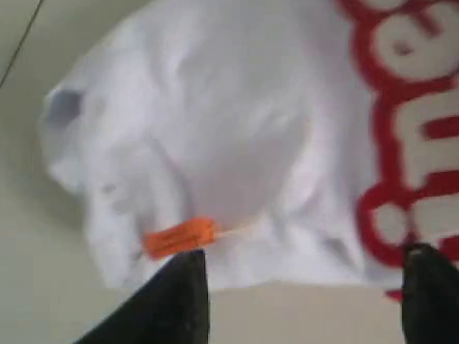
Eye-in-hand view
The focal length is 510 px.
- Sideways move to line up with the orange tag at x=180, y=236, please. No need to be exact. Tell me briefly.
- 2 inches left.
- What is the remaining forward travel for the fingers to reach the orange tag at x=180, y=236? No need to be exact. Tell me briefly.
- 4 inches more.
